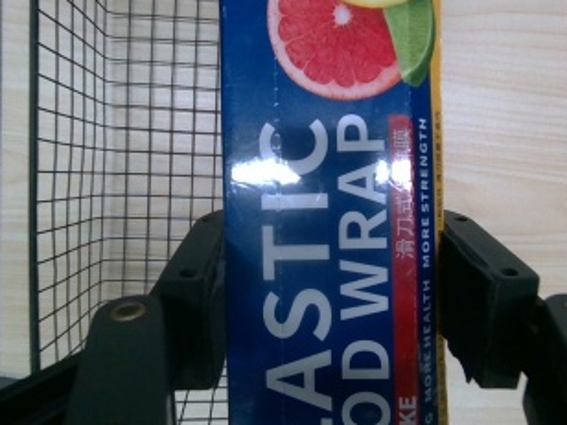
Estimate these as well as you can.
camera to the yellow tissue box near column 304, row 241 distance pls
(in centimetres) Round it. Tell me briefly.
I can't see the yellow tissue box here.
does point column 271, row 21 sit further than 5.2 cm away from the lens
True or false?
True.
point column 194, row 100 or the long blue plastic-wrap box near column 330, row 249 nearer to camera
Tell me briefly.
The long blue plastic-wrap box near column 330, row 249, by the look of it.
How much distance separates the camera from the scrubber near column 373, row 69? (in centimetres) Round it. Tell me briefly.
I can't spot any scrubber.
